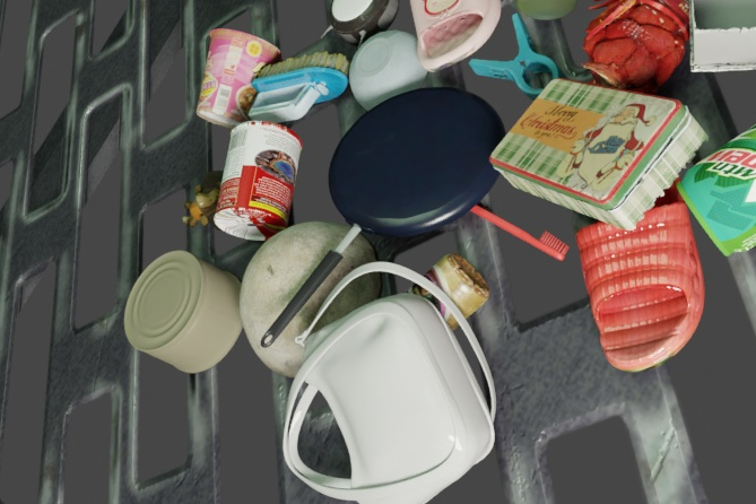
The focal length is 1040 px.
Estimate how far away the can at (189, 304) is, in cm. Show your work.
Opposite edges: (133, 286), (238, 338)
Physical size ≈ 13.7 cm
Size in pixels = √((238 − 133)² + (338 − 286)²) = 117 px
Depth = focal length × physical size / size in pixels = 1040 × 13.7 / 117 = 121.8 cm
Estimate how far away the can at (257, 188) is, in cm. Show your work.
Opposite edges: (269, 121), (248, 240)
Physical size ≈ 14.3 cm
Size in pixels = √((269 − 248)² + (240 − 121)²) = 121 px
Depth = focal length × physical size / size in pixels = 1040 × 14.3 / 121 = 122.9 cm
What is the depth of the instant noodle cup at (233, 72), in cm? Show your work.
Opposite edges: (248, 33), (220, 126)
Physical size ≈ 12.6 cm
Size in pixels = √((248 − 220)² + (126 − 33)²) = 97 px
Depth = focal length × physical size / size in pixels = 1040 × 12.6 / 97 = 135.1 cm
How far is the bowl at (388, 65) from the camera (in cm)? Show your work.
Opposite edges: (349, 83), (417, 51)
Physical size ≈ 8.9 cm
Size in pixels = √((417 − 349)² + (83 − 51)²) = 75 px
Depth = focal length × physical size / size in pixels = 1040 × 8.9 / 75 = 123.4 cm
